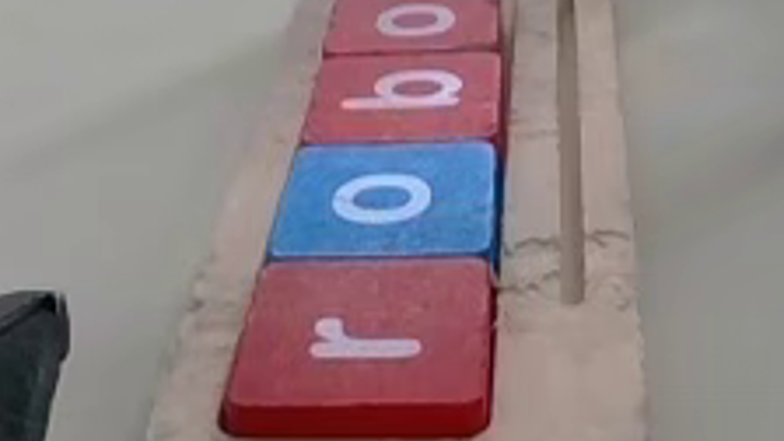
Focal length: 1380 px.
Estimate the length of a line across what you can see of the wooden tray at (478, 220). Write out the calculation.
Actual span ≈ 5.8 cm
Opposite edges: (218, 220), (631, 220)
Span in the image = 631 − 218 = 413 px
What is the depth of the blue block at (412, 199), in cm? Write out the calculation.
Actual span ≈ 3.0 cm
Opposite edges: (282, 198), (495, 201)
Span in the image = √((495 − 282)² + (201 − 198)²) = 213 px
Depth = focal length × actual span / span in the image = 1380 × 3.0 / 213 = 19.4 cm
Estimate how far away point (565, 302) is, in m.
0.174
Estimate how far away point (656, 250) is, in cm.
19.4
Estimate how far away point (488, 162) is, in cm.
19.6
